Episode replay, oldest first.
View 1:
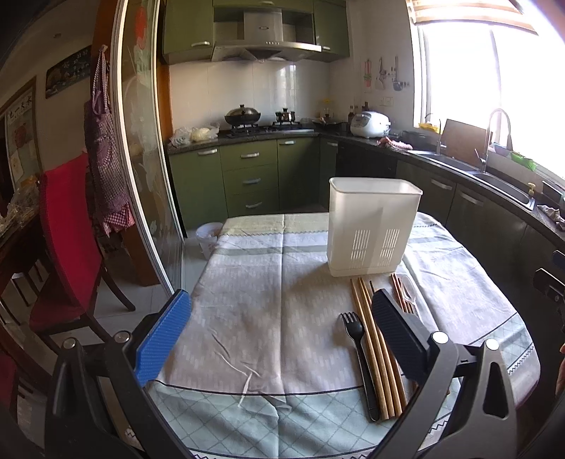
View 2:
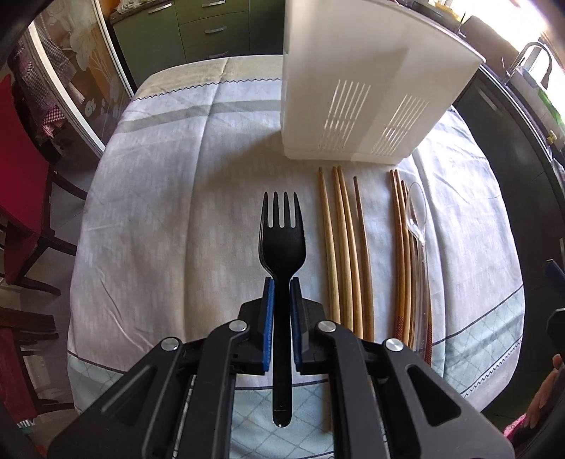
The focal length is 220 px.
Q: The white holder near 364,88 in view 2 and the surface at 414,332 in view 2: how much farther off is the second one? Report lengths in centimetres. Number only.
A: 3.7
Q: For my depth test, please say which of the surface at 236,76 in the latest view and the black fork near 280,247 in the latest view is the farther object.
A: surface at 236,76 in the latest view
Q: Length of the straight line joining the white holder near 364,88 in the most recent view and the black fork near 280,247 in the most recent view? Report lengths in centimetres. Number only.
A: 11.9
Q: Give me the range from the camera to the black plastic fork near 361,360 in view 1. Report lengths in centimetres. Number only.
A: 22.7
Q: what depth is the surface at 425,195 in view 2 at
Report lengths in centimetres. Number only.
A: 19.9
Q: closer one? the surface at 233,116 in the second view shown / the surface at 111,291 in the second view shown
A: surface at 111,291 in the second view shown
